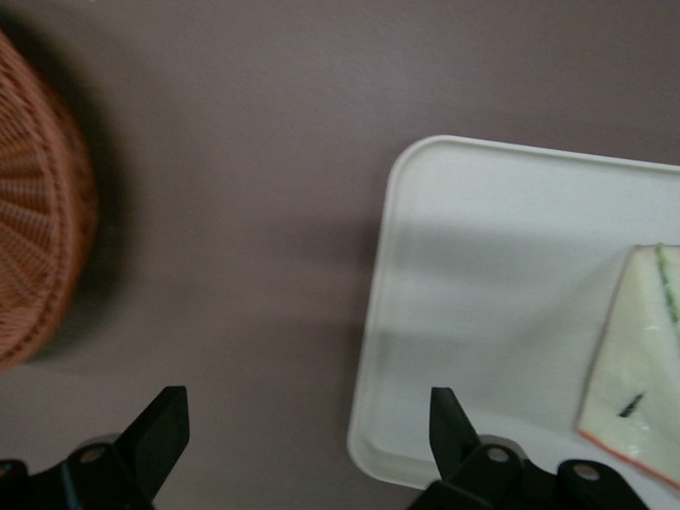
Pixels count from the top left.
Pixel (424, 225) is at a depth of 283 millimetres.
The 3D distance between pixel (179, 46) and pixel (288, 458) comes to 330 millimetres.
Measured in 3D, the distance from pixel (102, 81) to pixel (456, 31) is 246 millimetres.
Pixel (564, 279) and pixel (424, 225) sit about 101 millimetres from each other.
